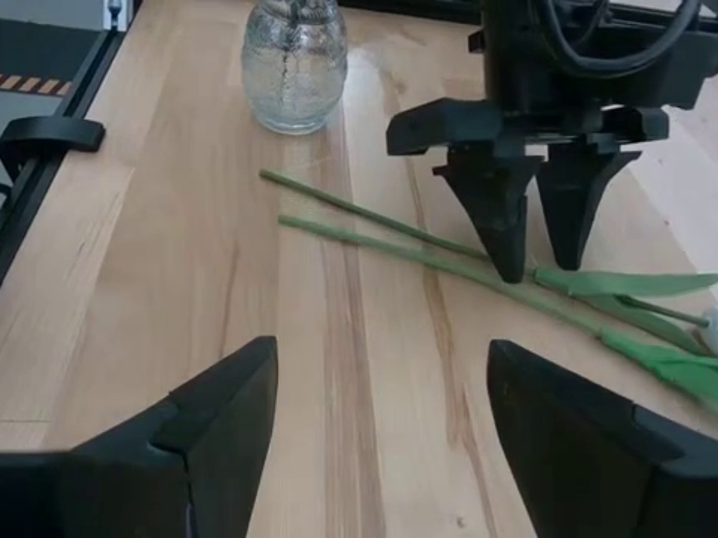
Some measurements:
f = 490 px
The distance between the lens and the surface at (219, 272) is 10.4 inches.
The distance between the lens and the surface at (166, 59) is 15.4 inches.
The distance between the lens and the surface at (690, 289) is 12.6 inches.
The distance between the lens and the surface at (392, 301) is 10.7 inches.
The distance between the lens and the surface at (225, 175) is 12.3 inches.
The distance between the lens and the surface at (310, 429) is 8.5 inches.
